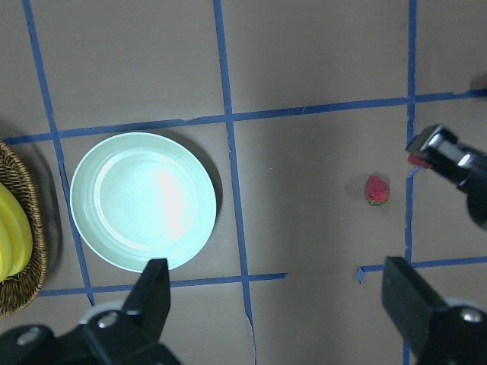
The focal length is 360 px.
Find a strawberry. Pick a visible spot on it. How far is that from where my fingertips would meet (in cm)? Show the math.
Where the fingertips would meet: at (275, 267), depth ≈ 15.9 cm
Strawberry: at (376, 188), depth ≈ 46.7 cm
Forward = object depth - fingertip depth = 46.7 - 15.9 = 30.8 cm
Right of the fingertips ≈ 15.5 cm
Down from the fingertips ≈ -2.9 cm
Distance = √(forward² + right² + down²) = √(30.8² + 15.5² + (-2.9)²) = 34.6 cm
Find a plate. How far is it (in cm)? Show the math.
Position in the image: (142, 199)
Edges: (70, 202), (215, 202)
Apparent size = 215 - 70 = 145 px
Real size ≈ 19.6 cm
Distance = focal length · real size / apparent size = 360 · 19.6 / 145 = 48.7 cm
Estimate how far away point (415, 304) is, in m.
0.115
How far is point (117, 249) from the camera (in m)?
0.505
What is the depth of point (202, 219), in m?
0.490
